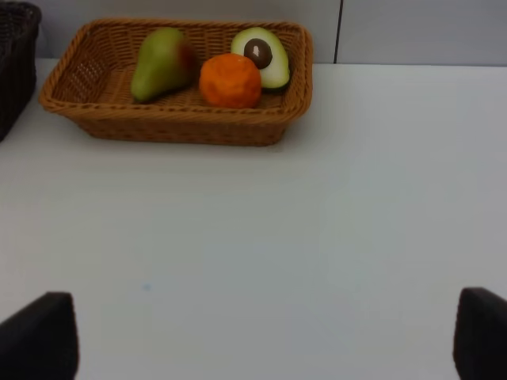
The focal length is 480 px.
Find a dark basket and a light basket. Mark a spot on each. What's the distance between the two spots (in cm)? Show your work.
Dark basket: at (17, 62), depth: about 55.4 cm
Light basket: at (175, 123), depth: about 52.2 cm
Difference across the image: about 20.0 cm
Depth difference = 55.4 - 52.2 = 3.2 cm
Straight-line distance = sqrt(difference across the image^2 + depth difference^2) = sqrt(20.0^2 + 3.2^2) = 20.3 cm
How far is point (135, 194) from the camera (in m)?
0.52
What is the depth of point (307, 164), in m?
0.54
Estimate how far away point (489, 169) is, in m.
0.52
